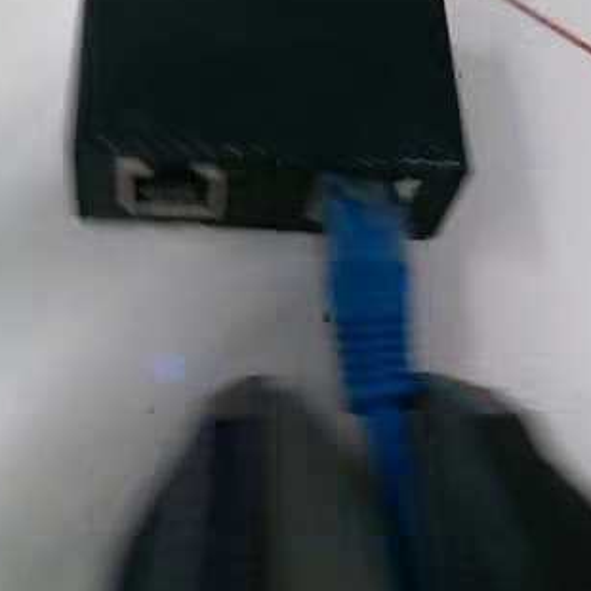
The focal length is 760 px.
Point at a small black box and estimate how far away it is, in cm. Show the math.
Position in the image: (258, 63)
Opposite edges: (81, 67), (454, 92)
Size in the image = sqrt((454 - 81)^2 + (92 - 67)^2) = 374 px
True size: about 5.1 cm
Depth = focal length * true size / size in the image = 760 * 5.1 / 374 = 10.4 cm
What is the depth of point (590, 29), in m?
0.14
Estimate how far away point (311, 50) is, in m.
0.10
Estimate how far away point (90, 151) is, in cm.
9.8
